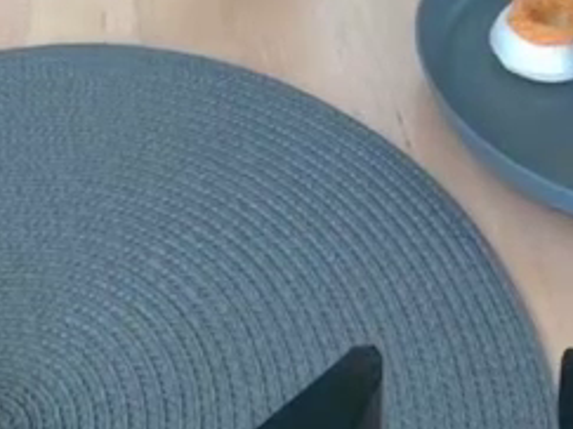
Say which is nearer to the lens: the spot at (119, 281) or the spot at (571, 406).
the spot at (571, 406)
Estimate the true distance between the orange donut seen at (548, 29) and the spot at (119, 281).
approx. 20.3 cm
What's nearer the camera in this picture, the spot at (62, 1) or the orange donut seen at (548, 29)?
the orange donut seen at (548, 29)
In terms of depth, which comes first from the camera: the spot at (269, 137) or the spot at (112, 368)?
the spot at (112, 368)
